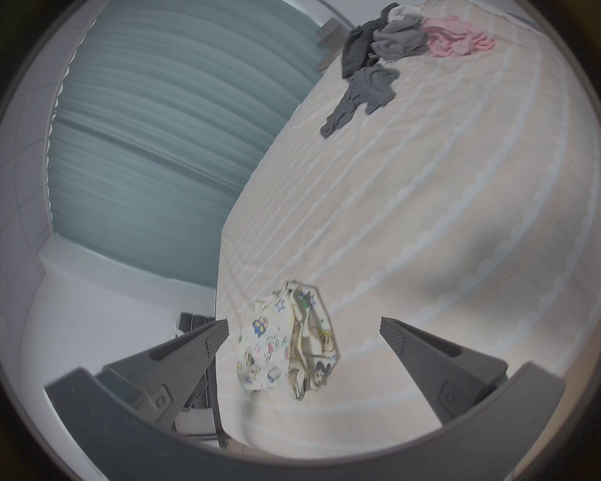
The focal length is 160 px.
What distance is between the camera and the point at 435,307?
5.67 inches

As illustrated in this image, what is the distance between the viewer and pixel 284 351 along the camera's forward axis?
0.821ft

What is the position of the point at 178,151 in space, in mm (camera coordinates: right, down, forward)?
(-1048, -769, 1083)

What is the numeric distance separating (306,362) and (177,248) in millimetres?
2078

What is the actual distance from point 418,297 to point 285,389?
24.4 cm

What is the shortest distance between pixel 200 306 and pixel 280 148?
7.244 ft

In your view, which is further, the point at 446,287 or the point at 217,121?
the point at 217,121

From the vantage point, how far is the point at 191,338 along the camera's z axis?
5.7 cm

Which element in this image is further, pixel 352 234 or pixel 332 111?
pixel 332 111

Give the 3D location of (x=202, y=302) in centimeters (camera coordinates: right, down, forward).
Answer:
(-137.3, 88.1, 198.3)

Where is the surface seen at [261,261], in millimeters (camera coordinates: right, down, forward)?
(-127, 72, 531)

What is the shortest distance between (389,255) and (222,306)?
0.80 m

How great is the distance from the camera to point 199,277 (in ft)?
6.77

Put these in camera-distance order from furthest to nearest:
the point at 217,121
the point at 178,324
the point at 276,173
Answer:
1. the point at 178,324
2. the point at 217,121
3. the point at 276,173

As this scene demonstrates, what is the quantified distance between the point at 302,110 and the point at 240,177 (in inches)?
34.84

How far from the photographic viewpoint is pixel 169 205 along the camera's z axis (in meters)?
1.34

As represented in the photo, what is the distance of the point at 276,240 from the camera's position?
19.46 inches

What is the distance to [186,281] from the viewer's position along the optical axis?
2009 mm

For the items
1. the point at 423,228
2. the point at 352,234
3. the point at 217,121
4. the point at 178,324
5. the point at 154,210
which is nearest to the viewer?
the point at 423,228

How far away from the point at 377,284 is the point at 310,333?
0.461 ft

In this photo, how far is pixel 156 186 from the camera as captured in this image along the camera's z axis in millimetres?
1175

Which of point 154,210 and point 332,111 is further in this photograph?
point 154,210

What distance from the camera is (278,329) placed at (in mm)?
291
